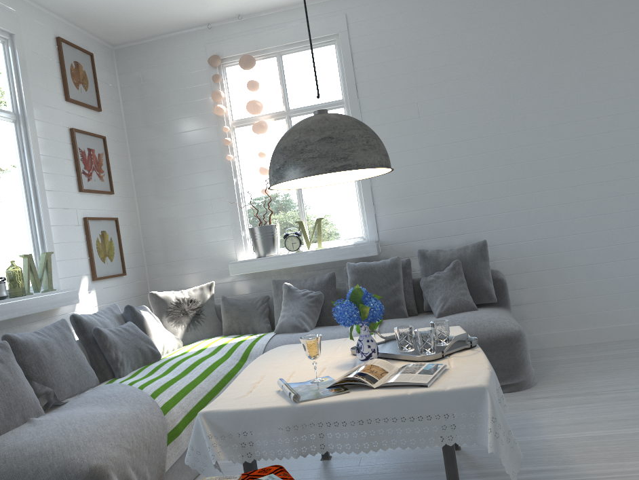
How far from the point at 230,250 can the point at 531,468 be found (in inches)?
154

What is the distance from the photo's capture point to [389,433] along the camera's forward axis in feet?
7.15

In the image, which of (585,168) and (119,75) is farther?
(119,75)

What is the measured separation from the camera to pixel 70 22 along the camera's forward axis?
18.6ft

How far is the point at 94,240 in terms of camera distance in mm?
5516

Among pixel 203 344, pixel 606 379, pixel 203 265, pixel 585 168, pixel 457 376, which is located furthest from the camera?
pixel 203 265

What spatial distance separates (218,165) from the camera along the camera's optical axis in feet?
20.6

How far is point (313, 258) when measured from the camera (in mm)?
5806

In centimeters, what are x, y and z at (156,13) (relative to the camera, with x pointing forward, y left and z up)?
(575, 156, 216)

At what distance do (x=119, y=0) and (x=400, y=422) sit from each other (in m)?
4.71

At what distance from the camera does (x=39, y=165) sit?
491cm

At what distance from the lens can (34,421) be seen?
3.27 metres

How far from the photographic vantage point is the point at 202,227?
632 centimetres

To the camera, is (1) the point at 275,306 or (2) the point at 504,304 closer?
(2) the point at 504,304

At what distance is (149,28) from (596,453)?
5419mm

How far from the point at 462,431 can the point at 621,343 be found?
3942 mm

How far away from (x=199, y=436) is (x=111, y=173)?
14.0ft

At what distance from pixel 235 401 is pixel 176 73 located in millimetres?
4705

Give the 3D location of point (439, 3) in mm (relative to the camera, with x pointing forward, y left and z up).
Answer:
(5804, -1155, 2265)

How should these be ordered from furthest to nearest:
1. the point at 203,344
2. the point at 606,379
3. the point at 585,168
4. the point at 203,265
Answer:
the point at 203,265, the point at 585,168, the point at 203,344, the point at 606,379

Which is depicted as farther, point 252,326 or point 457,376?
point 252,326

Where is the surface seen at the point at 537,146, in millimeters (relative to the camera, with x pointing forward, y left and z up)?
(5676, -2049, 879)

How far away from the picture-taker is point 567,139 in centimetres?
563
